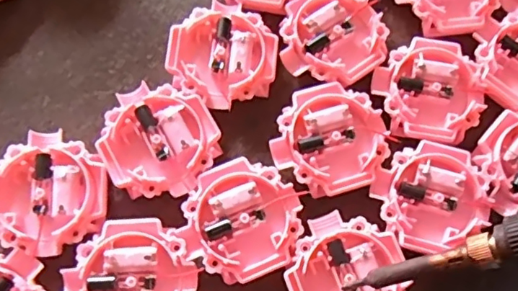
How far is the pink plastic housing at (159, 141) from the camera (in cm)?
24.6
